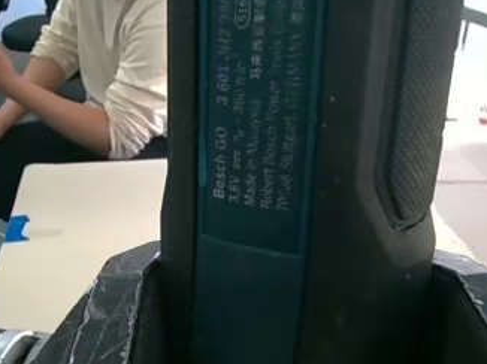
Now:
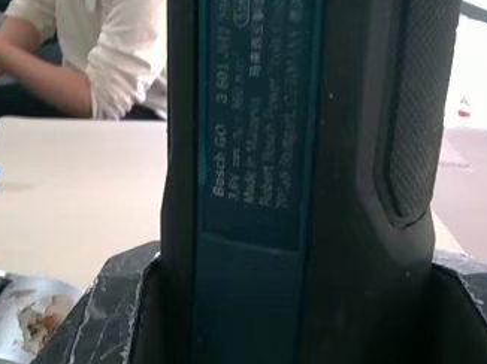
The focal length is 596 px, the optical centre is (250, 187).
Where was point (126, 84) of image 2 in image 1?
[143, 117]
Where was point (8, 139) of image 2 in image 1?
[36, 186]
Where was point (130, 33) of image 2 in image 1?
[146, 69]
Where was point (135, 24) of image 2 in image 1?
[150, 60]
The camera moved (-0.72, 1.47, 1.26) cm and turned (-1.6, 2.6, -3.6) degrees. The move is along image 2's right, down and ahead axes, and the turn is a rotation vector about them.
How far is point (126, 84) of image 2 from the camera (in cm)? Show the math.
Same point in image 1: (143, 117)
Lens distortion: small
Corrected for the turn = (143, 117) rotated by (1.6, -2.6, 3.6) degrees = (120, 92)
Parallax in y = 92 - 84 = 8 px, too small to triangulate
Depth by eye ≈ 112.1 cm
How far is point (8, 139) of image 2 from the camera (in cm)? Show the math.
Same point in image 1: (36, 186)
Lens distortion: small
Corrected for the turn = (36, 186) rotated by (1.6, -2.6, 3.6) degrees = (6, 155)
Parallax in y = 155 - 139 = 16 px
Pixels from centre = 155 - 187 = -32 px
Depth = (focal length · move down - pixels from centre · move ahead) / parallax = (596 · 1.47 - (-32) · 1.26) / 16 = (876.12 - (-40.32)) / 16 = 916.44 / 16 = 57.3 cm
